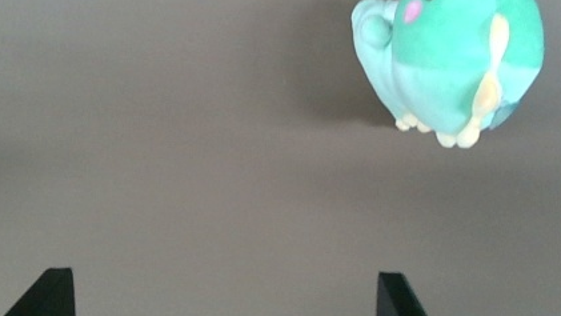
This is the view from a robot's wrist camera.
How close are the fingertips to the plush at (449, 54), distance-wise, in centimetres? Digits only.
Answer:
24.1
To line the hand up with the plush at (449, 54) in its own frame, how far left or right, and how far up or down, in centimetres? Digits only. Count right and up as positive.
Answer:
[13.6, 6.7]
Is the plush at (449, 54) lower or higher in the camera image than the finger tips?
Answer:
higher
